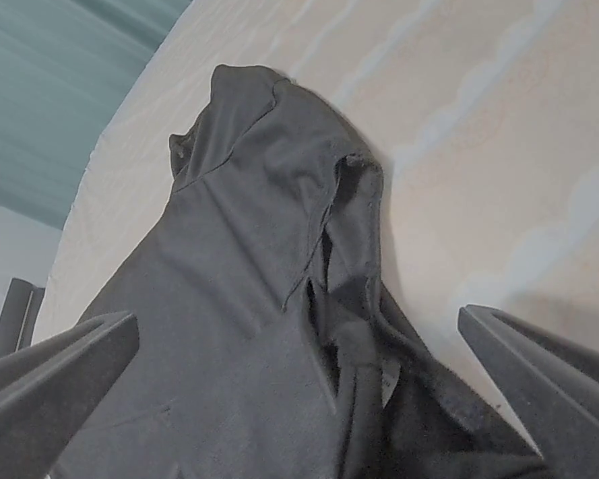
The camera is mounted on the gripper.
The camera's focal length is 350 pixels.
Along the camera's viewing axis, the spot at (19, 197) is 1.952 metres out.
The estimated depth of the spot at (432, 352) from the camera is 0.130 metres.
By my estimate, the spot at (385, 358) is 0.129 metres from the camera.
When the spot at (233, 303) and the spot at (419, 159) are compared by distance to the camera, the closer is the spot at (419, 159).
